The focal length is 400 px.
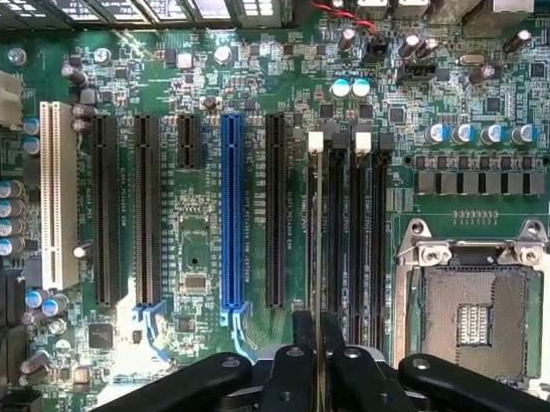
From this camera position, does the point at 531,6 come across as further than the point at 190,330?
No

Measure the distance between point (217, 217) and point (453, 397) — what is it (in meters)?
0.131

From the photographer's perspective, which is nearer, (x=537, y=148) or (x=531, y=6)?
(x=531, y=6)

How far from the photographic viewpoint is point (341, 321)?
19.0cm

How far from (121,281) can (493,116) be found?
0.647 feet

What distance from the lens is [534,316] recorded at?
0.614 ft

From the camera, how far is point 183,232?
194 mm

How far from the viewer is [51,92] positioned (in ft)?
0.636

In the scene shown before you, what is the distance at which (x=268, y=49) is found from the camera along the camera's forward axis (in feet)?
0.620

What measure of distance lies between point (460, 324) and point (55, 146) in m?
0.207

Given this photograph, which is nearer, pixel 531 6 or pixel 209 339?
pixel 531 6

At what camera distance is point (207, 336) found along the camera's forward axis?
0.643ft

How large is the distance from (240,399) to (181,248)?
0.110m

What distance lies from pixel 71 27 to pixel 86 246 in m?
0.105

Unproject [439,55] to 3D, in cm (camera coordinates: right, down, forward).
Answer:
(7.9, -7.2, 18.5)

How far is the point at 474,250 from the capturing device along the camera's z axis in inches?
7.37

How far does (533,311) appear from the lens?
18.7 centimetres

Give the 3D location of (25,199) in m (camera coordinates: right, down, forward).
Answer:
(-0.123, -0.003, 0.196)

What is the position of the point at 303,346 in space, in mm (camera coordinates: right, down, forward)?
(8, 41, 115)

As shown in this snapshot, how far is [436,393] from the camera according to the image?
9.2 cm

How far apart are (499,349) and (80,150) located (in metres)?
0.225
